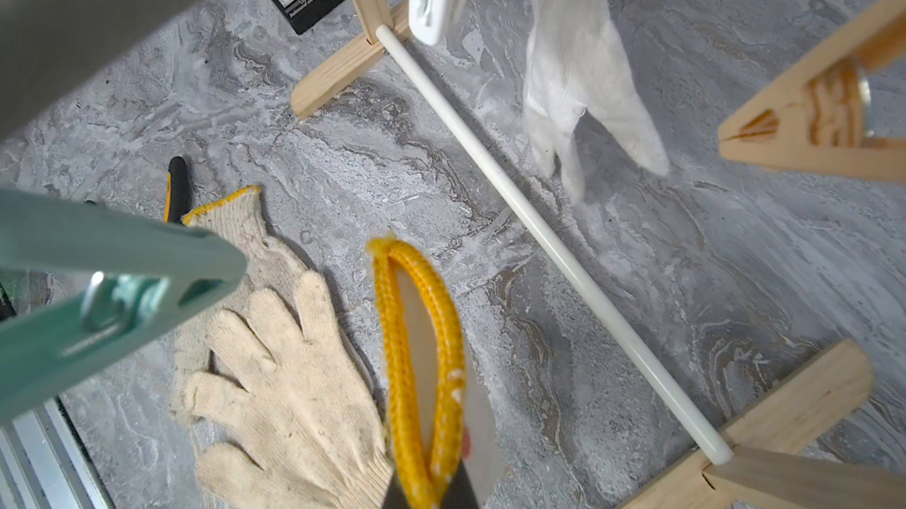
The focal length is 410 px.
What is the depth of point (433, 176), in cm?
36.9
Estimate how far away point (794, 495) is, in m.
0.18
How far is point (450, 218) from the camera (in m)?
0.35
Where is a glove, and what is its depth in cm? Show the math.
Pixel: (305, 473)
Edge pixels: (197, 476), (374, 405)
Size in the image = √((374 − 197)² + (476 − 405)²) = 191 px
True size ≈ 14.5 cm
Distance from the camera = focal length × true size / size in the image = 410 × 14.5 / 191 = 31.1 cm
